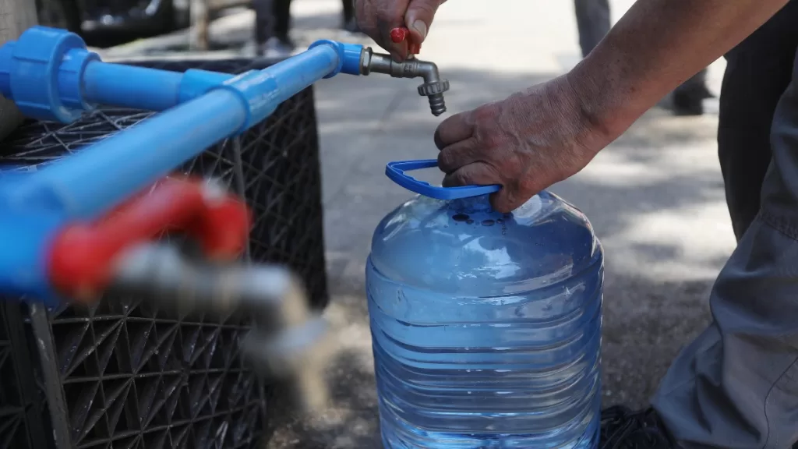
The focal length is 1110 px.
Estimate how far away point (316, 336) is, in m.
1.55
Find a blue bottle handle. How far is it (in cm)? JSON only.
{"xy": [428, 189], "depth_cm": 103.8}
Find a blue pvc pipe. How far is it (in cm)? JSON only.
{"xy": [170, 138], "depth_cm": 68.6}
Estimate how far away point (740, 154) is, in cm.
133.6
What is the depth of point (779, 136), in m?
1.06
